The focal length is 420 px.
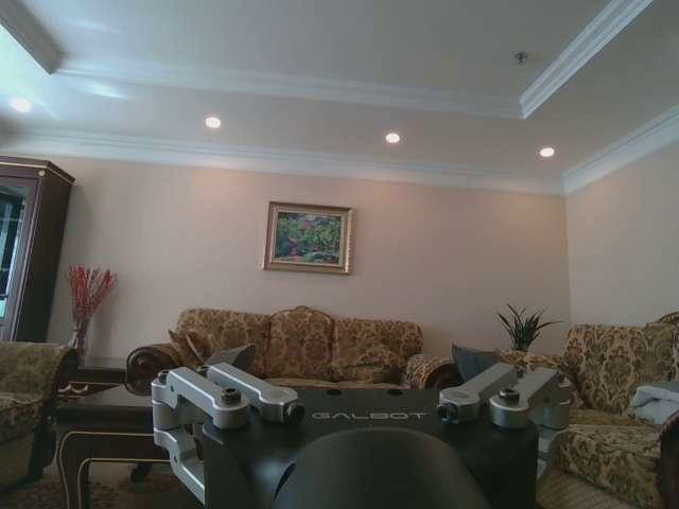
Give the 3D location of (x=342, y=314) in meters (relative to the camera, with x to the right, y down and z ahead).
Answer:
(0.069, 0.519, 3.829)

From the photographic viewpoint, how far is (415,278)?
3.96 m

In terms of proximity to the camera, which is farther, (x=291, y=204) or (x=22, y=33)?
(x=291, y=204)

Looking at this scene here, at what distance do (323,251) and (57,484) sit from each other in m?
2.55

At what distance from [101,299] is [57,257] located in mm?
560

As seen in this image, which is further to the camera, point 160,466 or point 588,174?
point 588,174

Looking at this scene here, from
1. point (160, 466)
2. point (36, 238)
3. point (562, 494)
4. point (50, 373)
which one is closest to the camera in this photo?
point (562, 494)

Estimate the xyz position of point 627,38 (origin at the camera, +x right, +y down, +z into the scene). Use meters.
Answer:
(1.655, -1.243, 2.322)

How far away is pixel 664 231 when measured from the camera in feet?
10.10

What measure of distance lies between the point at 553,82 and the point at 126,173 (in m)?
3.63

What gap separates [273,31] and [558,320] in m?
3.58

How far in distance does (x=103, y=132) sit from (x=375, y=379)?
329.2 centimetres

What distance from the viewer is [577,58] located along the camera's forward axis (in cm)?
258.5

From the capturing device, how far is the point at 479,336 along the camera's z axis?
3905 mm

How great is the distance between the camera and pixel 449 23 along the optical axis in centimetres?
245.2

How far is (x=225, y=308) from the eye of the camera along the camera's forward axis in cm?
373.7

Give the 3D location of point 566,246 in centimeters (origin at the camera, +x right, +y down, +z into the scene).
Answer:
(234.1, -11.8, 417.2)

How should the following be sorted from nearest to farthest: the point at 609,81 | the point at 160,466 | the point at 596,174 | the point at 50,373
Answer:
the point at 50,373, the point at 160,466, the point at 609,81, the point at 596,174

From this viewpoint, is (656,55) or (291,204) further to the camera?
(291,204)

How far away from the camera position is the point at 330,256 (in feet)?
12.83

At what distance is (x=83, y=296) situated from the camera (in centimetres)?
345.1

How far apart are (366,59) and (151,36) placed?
141.9 cm

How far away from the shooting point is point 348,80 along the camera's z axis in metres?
3.05
